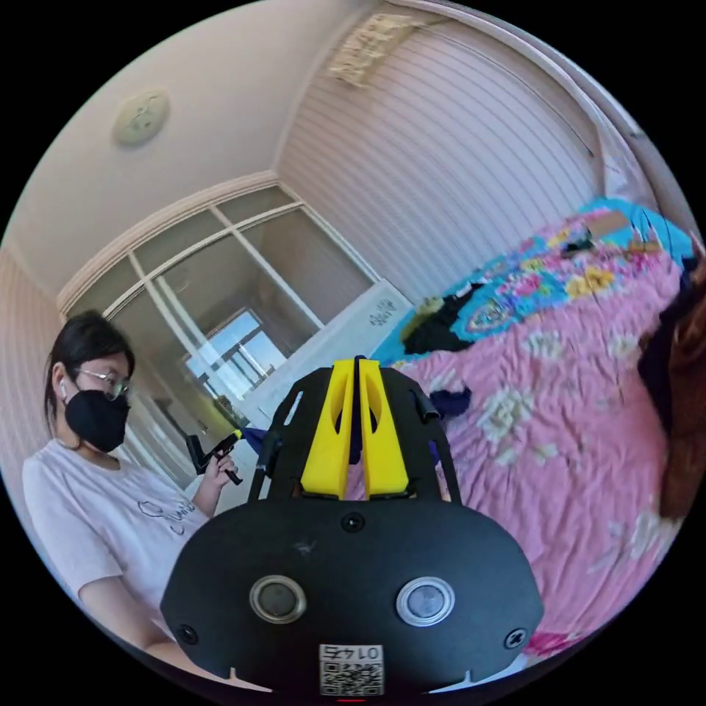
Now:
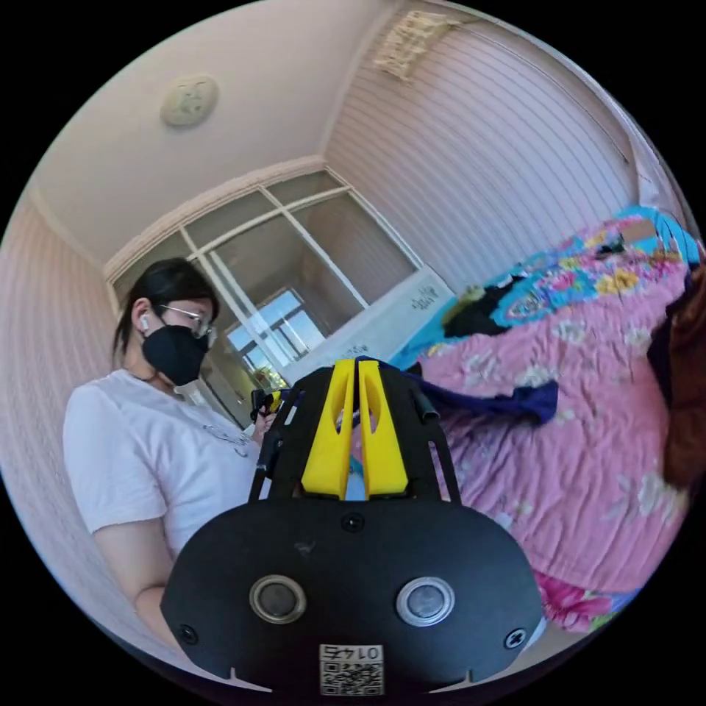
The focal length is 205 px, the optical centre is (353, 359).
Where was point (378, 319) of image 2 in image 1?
[335, 338]
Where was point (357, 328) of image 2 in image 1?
[314, 348]
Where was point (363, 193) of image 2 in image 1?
[316, 208]
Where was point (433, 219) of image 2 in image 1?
[388, 231]
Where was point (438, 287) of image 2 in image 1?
[396, 300]
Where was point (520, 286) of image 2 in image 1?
[480, 294]
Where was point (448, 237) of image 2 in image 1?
[404, 249]
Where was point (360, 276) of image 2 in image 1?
[315, 294]
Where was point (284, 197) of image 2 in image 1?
[234, 216]
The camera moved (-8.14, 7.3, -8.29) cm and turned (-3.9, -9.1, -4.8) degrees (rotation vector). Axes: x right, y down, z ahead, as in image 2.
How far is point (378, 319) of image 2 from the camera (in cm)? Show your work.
Same point in image 1: (335, 338)
Lens distortion: small
Corrected for the turn = (335, 338) rotated by (3.9, 9.1, 4.8) degrees = (370, 324)
Shift in x = 370 - 378 = -8 px, too small to triangulate
Estimated depth: about 188.7 cm
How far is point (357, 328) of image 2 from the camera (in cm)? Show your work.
Same point in image 1: (314, 348)
Lens distortion: small
Corrected for the turn = (314, 348) rotated by (3.9, 9.1, 4.8) degrees = (348, 332)
Shift in x = 348 - 357 = -9 px, too small to triangulate
Estimated depth: about 182.1 cm
